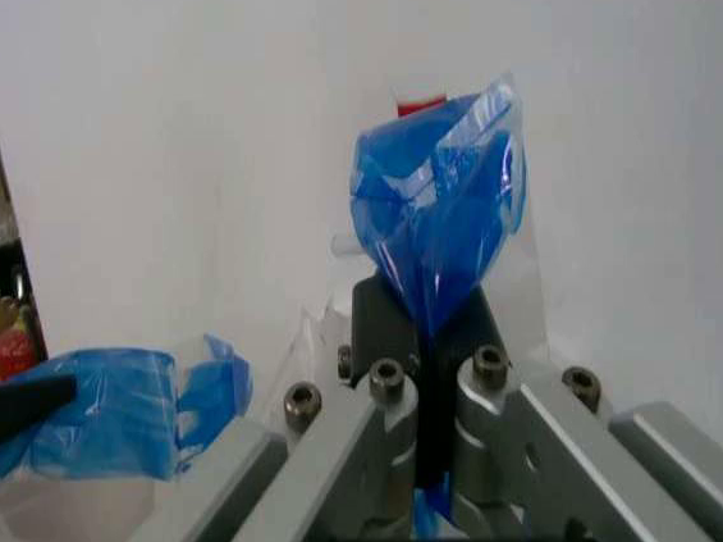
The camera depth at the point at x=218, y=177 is 53.0 cm.
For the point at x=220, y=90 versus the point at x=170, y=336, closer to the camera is the point at x=220, y=90.
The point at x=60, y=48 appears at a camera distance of 60.6 cm.
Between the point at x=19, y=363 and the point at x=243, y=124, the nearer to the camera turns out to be the point at x=243, y=124.
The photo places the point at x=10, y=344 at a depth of 84.1 cm.
